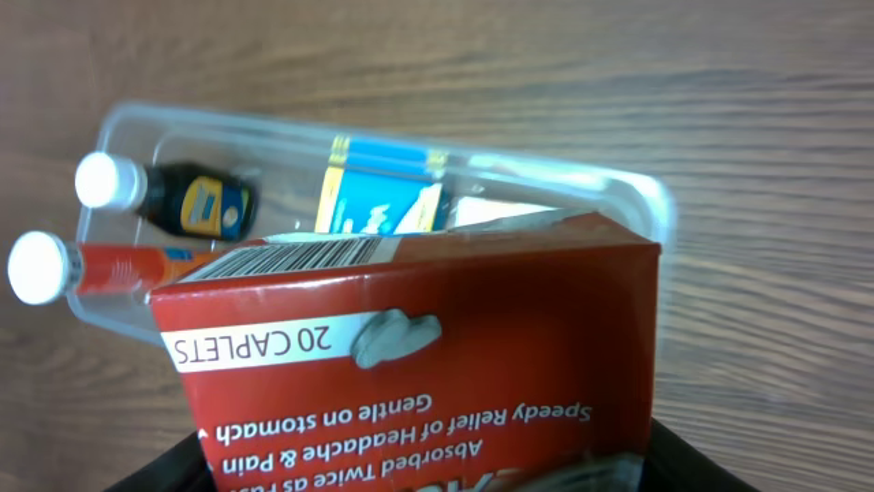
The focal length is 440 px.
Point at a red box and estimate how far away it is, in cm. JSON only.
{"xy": [516, 401], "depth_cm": 6.4}
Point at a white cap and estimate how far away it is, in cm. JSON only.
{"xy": [111, 176], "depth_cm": 24.0}
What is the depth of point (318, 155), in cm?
33.9
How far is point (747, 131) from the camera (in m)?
0.268
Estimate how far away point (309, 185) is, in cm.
33.9
